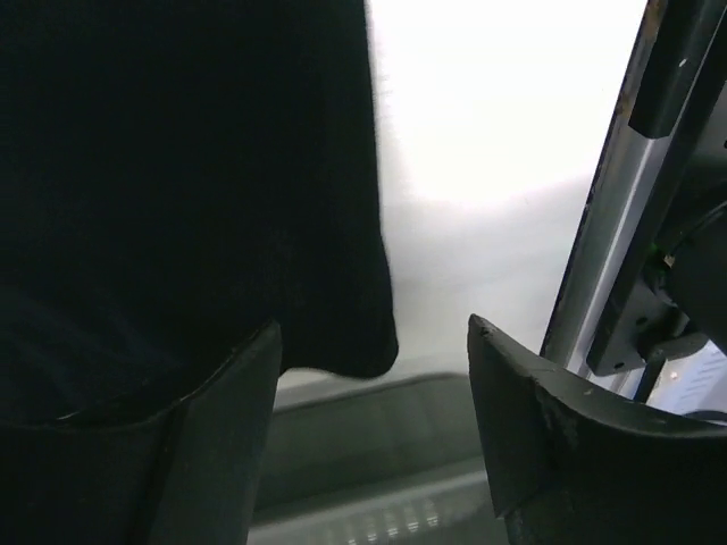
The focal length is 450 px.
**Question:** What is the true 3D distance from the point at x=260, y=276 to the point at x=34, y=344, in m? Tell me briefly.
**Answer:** The point at x=260, y=276 and the point at x=34, y=344 are 0.091 m apart.

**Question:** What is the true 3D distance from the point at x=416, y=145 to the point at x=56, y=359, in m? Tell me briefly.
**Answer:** The point at x=416, y=145 and the point at x=56, y=359 are 0.162 m apart.

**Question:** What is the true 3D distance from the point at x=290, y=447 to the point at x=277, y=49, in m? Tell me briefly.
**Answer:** The point at x=290, y=447 and the point at x=277, y=49 are 0.173 m apart.

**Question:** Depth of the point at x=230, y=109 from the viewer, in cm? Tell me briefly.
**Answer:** Seen from the camera, the point at x=230, y=109 lies at a depth of 12.4 cm.

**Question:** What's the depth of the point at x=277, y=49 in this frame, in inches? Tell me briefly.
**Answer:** In this image, the depth of the point at x=277, y=49 is roughly 4.6 in.

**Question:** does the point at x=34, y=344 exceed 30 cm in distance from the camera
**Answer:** Nope

